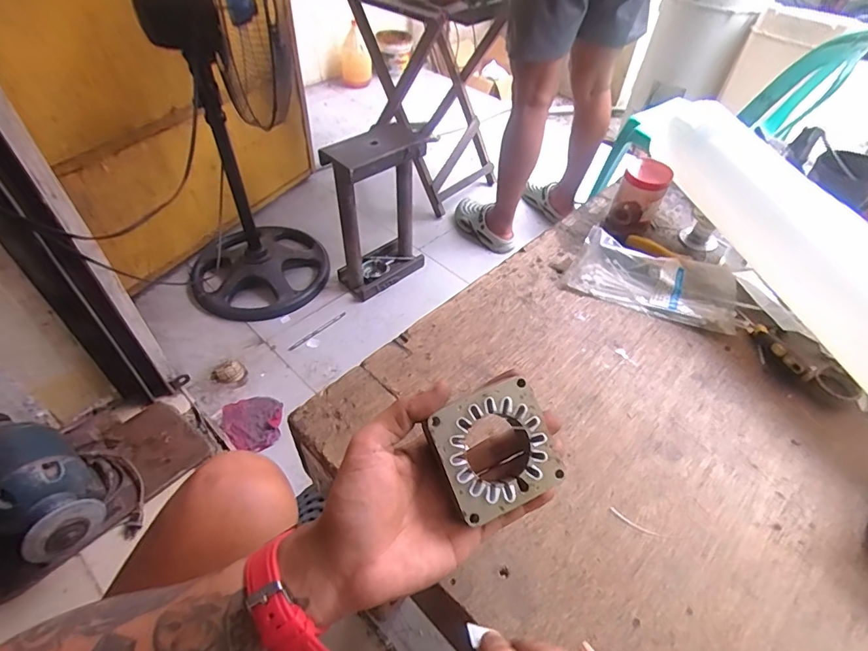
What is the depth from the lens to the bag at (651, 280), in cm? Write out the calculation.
Edge pixels: (566, 270), (741, 326)
Real size parallel to the image plane ≈ 21.8 cm
Size in pixels = √((741 - 566)² + (326 - 270)²) = 184 px
Focal length ≈ 470 px
Distance from the camera = focal length · real size / size in pixels = 470 · 21.8 / 184 = 55.7 cm
